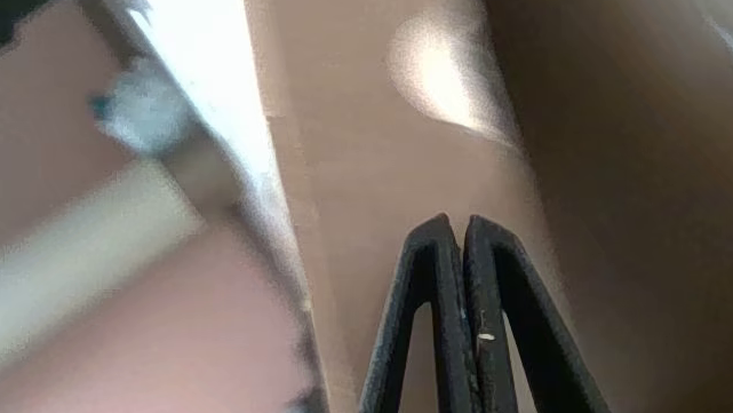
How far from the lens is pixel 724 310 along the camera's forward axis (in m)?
0.24

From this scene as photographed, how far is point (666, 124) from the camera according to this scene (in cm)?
22.0

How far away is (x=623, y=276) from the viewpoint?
28.5 cm

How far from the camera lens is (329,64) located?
14.7 centimetres

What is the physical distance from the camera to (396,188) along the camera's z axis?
0.14m

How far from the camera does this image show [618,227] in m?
0.27

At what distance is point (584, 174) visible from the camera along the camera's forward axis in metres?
0.27

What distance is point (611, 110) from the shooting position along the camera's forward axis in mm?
238

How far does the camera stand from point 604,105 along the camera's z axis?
0.24 m
